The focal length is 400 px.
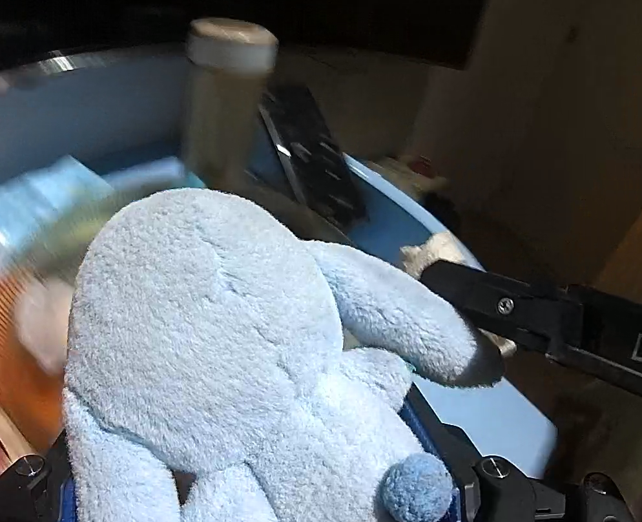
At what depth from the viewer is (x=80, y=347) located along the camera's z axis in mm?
72

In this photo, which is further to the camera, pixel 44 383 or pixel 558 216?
pixel 558 216

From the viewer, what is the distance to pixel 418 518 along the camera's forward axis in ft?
0.208

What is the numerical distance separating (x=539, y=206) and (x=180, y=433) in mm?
2506

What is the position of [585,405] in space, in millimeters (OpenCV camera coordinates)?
(930, 466, 1077)

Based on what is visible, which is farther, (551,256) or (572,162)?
(551,256)

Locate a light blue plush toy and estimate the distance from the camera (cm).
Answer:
[239, 353], 7.7 cm

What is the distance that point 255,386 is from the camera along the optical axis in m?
0.076

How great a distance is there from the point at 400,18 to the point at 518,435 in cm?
60.5

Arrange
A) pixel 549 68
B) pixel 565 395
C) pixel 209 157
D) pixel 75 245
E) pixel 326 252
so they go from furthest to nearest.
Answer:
pixel 549 68 → pixel 565 395 → pixel 209 157 → pixel 75 245 → pixel 326 252

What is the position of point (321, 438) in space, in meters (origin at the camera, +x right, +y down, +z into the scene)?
(0.001, 0.037, 0.076)

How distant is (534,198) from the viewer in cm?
214.8

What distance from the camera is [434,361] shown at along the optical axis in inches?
4.42

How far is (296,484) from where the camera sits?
71 millimetres

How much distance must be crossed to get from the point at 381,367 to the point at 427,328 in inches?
0.82

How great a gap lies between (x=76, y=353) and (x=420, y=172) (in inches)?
43.88

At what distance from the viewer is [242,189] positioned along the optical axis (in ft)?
1.123

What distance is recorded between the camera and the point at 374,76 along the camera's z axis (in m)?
0.786
